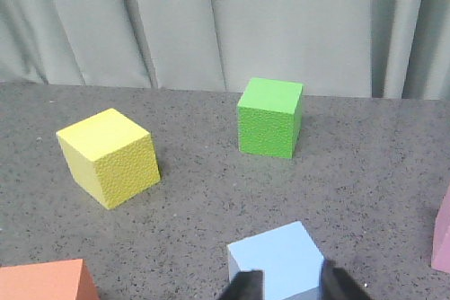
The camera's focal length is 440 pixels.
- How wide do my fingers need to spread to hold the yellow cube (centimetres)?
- 9.0 cm
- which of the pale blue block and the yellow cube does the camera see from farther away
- The yellow cube
